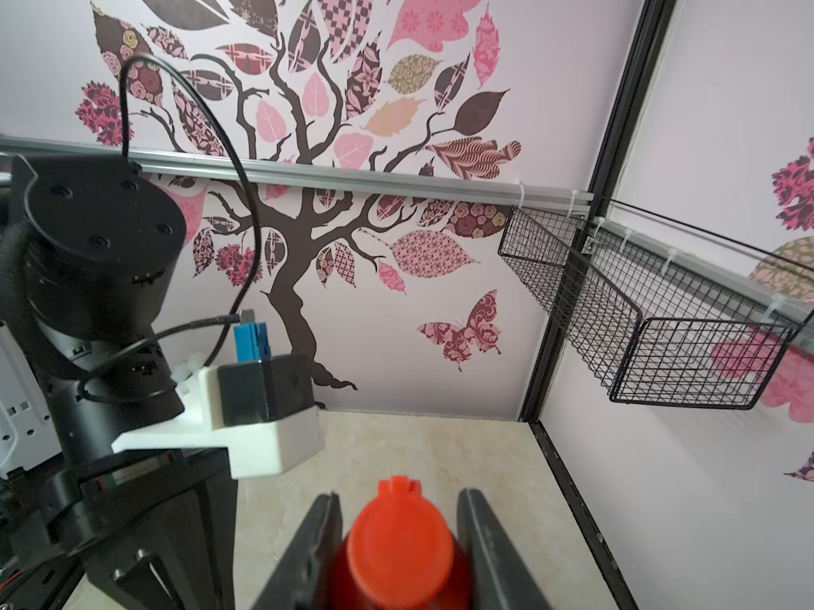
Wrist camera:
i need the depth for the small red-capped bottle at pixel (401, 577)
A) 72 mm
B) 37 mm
A

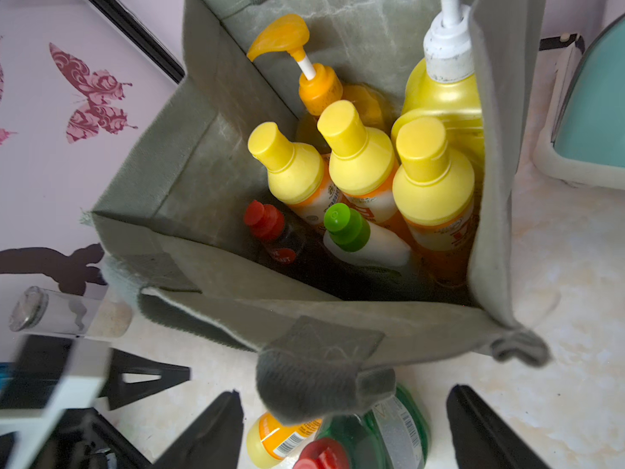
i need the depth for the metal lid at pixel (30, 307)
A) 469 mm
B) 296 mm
A

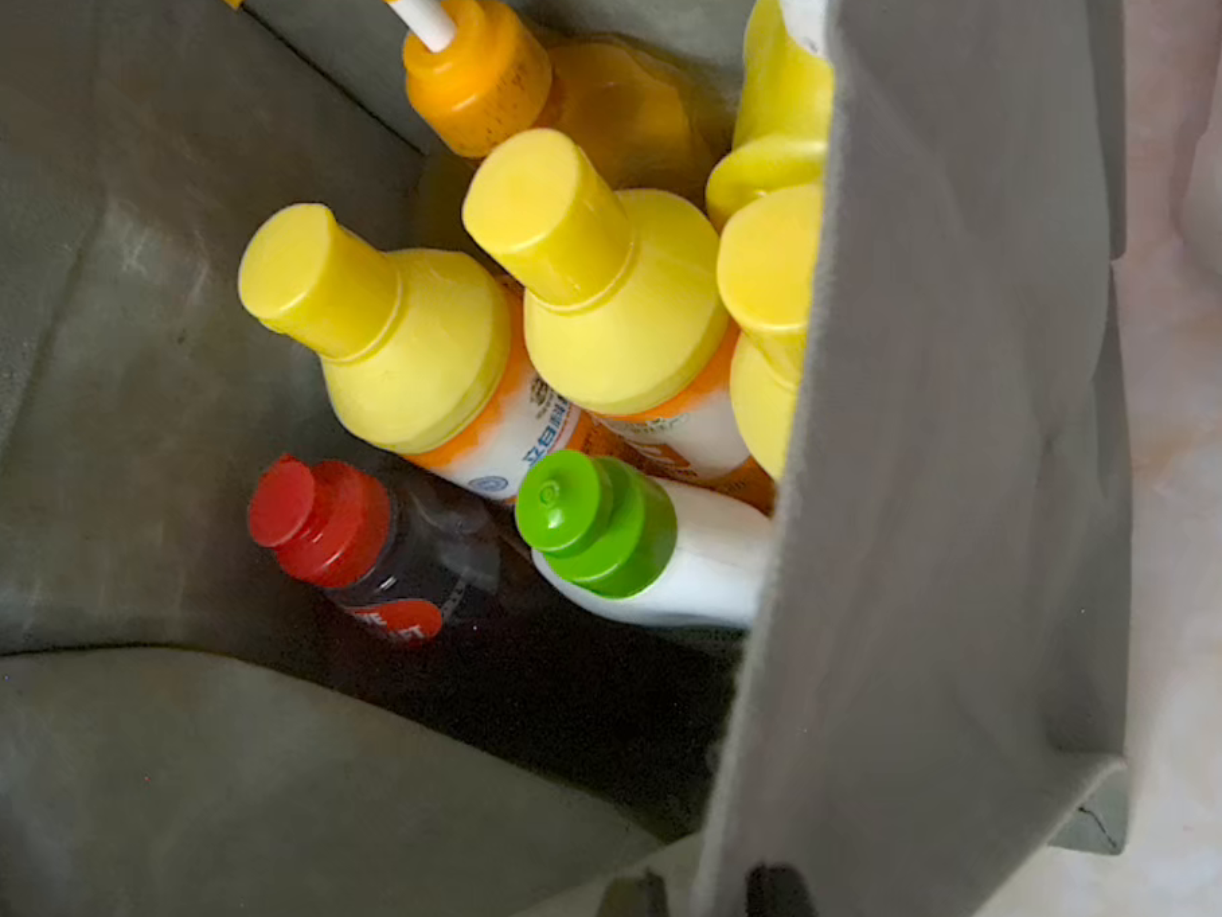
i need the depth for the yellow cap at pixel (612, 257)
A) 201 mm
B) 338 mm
A

